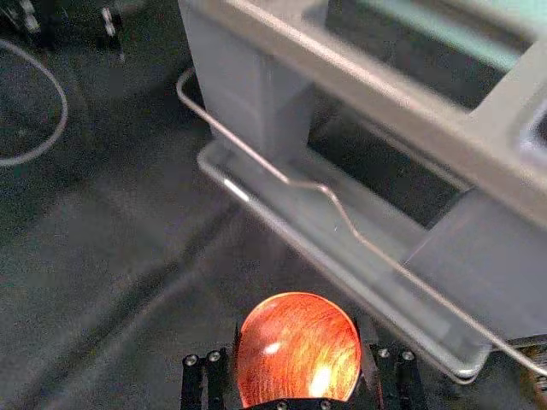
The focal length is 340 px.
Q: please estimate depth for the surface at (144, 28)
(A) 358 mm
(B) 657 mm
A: A
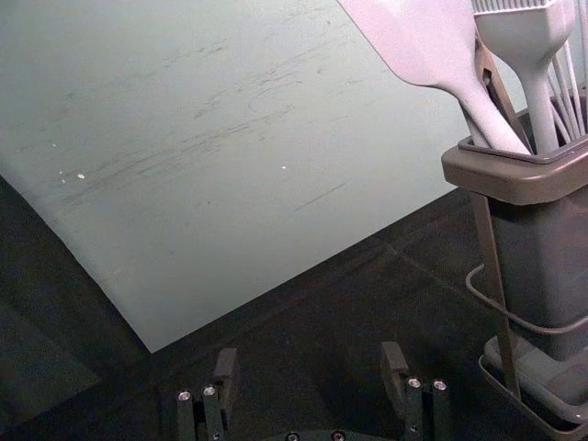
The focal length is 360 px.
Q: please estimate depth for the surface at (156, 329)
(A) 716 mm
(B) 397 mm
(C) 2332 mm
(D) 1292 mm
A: A
